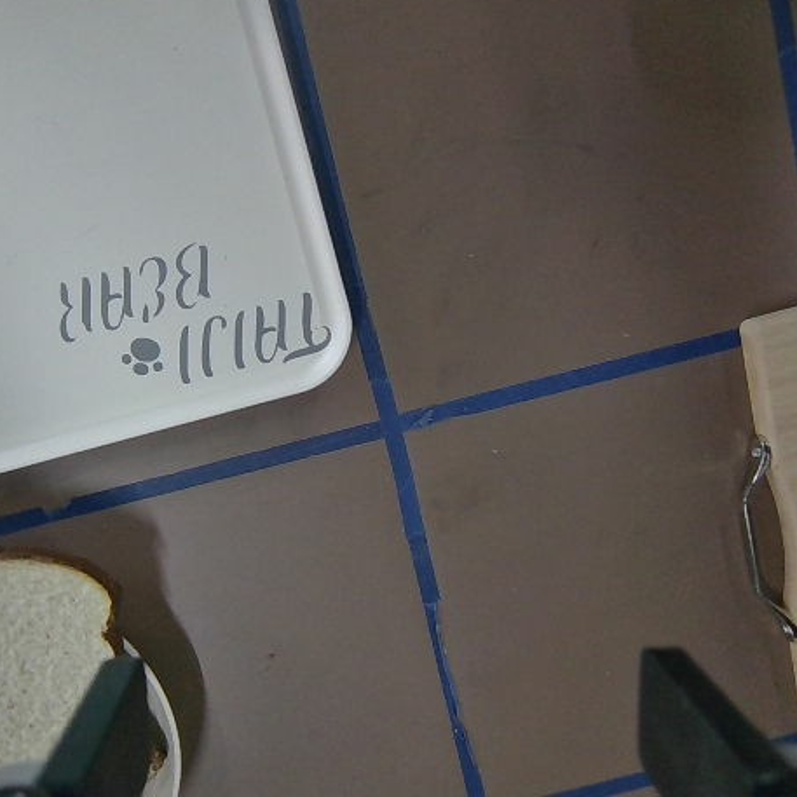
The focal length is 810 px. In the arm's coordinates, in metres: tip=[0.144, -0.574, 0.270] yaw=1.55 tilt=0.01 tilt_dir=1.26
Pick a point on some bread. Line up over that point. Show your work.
Bread: pixel (13, 635)
Spot straight below the gripper: (346, 439)
Error right in the picture ~ -0.165 m
Error up in the picture ~ -0.087 m
Picture right, in the arm's axes = (cos(yaw), sin(yaw)) = (cos(1.55), sin(1.55)) = (0.021, 1.000)
Picture up, in the arm's axes = (-sin(yaw), cos(yaw)) = (-1.000, 0.021)
Move = error right * picture right + error up * picture up = -0.165 * (0.021, 1.000) + (-0.087) * (-1.000, 0.021) = (0.084, -0.167) m
Target = tip + move = (0.144, -0.574) + (0.084, -0.167) = (0.228, -0.741) m
Distance to move = sqrt(0.084**2 + (-0.167)**2) = 0.187 m
Lined up to begin with (within 0.02 m)? 0.187 >= 0.02, so no
